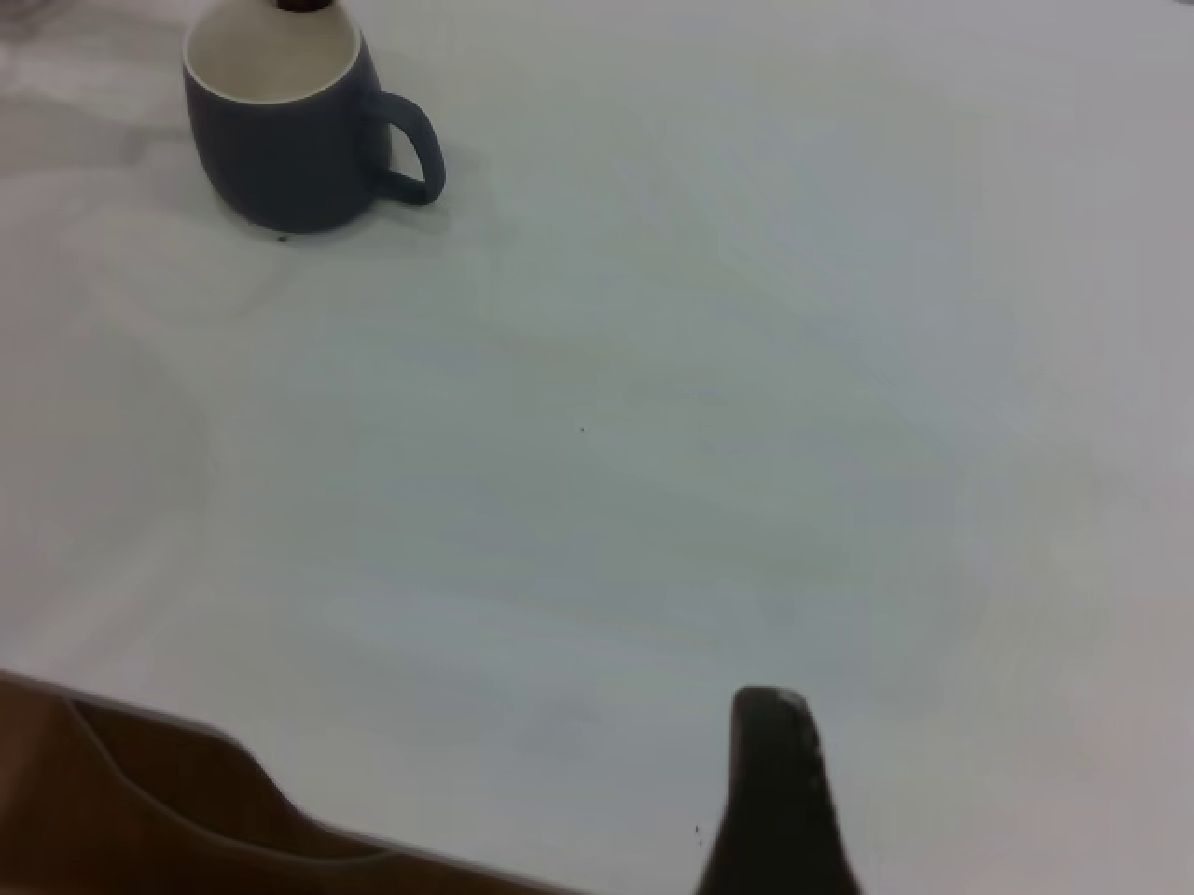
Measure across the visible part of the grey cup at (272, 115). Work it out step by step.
True size ~ 8.9 cm
Edges: (195, 137), (378, 87)
Size in pixels = sqrt((378 - 195)**2 + (137 - 87)**2) = 190 px
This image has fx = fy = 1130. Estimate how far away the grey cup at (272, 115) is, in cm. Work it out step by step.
Distance = focal length * true size / size in pixels = 1130 * 8.9 / 190 = 52.9 cm
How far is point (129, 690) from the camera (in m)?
0.461
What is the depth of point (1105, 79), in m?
0.652
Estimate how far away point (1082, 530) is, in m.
0.512
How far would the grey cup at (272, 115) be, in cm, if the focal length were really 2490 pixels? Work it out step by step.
Distance = focal length * true size / size in pixels = 2490 * 8.9 / 190 = 116.6 cm
